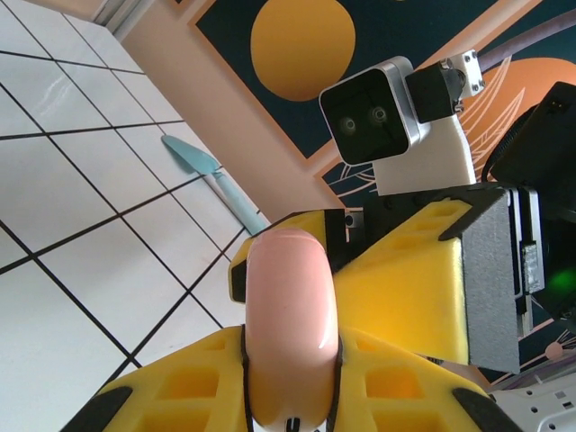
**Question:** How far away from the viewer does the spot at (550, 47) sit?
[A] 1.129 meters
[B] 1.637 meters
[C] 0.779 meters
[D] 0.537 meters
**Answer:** D

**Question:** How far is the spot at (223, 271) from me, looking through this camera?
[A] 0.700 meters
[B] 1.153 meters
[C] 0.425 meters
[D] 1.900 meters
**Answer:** C

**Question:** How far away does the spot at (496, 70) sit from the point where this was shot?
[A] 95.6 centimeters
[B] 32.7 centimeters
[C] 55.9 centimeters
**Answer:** C

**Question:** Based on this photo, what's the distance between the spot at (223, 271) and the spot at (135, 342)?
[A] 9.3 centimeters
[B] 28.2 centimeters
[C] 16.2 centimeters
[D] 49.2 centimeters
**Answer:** C

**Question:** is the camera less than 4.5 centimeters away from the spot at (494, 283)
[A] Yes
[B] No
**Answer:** B

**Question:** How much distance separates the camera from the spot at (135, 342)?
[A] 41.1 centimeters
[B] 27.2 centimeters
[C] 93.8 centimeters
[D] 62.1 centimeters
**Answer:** B

